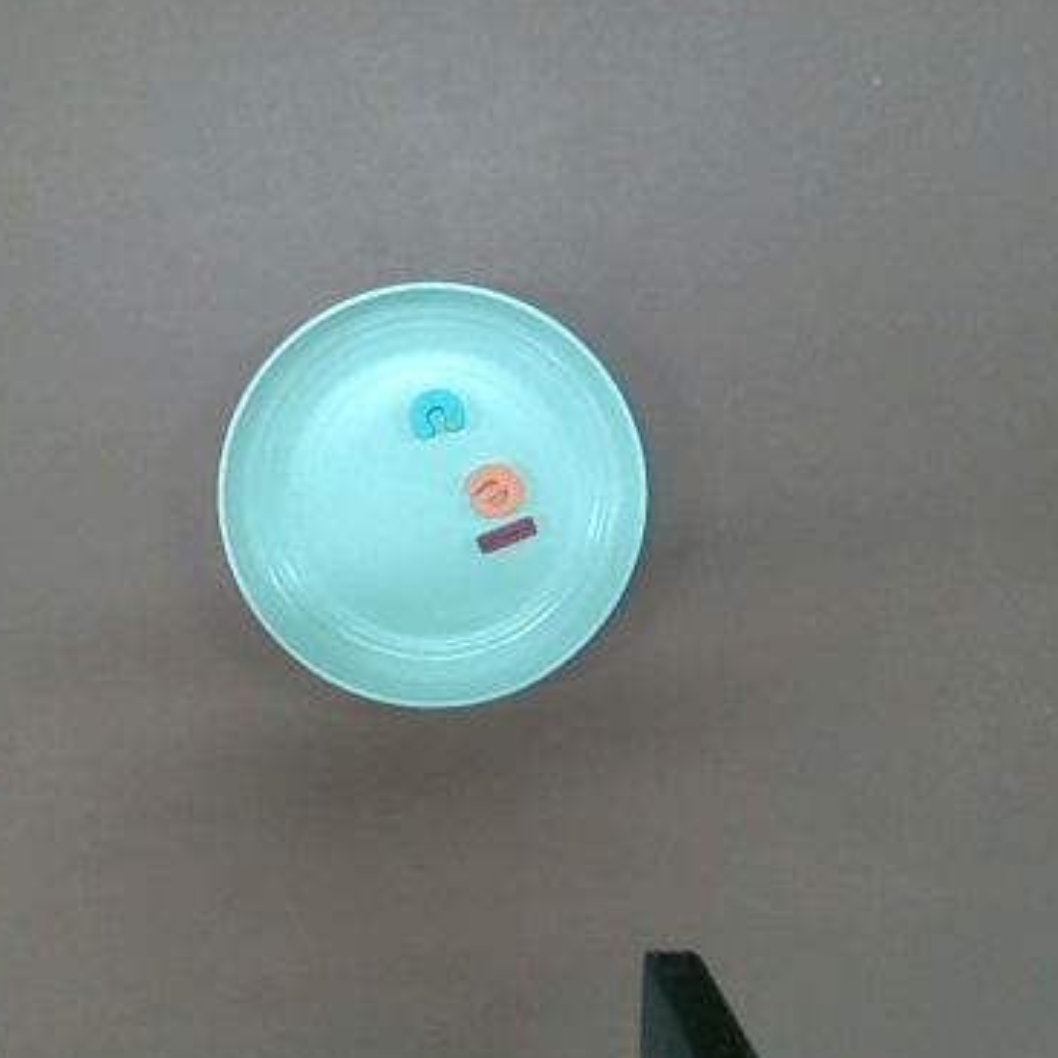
Width of the green plate located at (425,592) greater than 90 millimetres? Reply YES or NO.
YES
